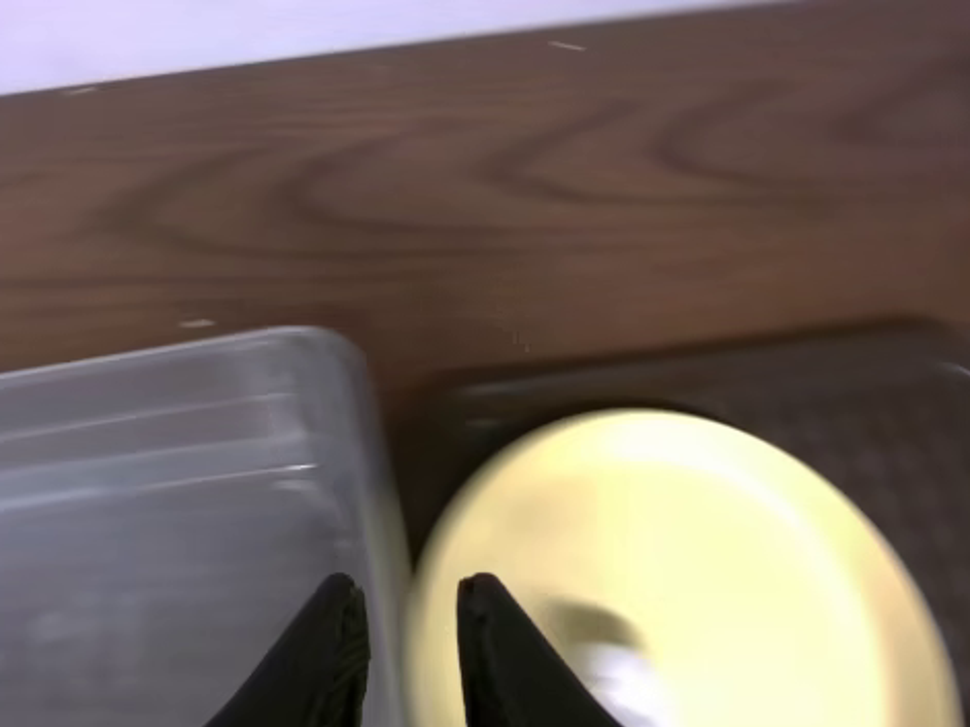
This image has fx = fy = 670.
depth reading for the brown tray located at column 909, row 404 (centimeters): 30
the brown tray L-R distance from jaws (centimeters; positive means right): 23
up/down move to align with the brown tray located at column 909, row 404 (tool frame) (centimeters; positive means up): -7
